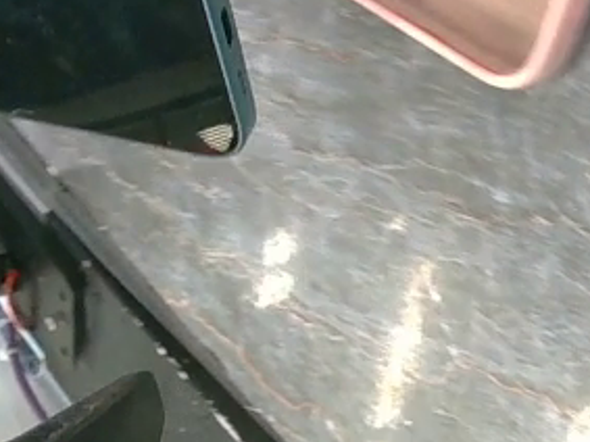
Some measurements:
**Question:** Which one is less deep in the scene, pixel [203, 428] or pixel [11, 309]?
**Answer:** pixel [203, 428]

**Question:** how far between pixel [203, 428] and pixel [345, 299]
**Answer:** around 14.3 cm

**Question:** Tell me the distance between the camera and pixel [322, 424].
**Answer:** around 29.9 cm

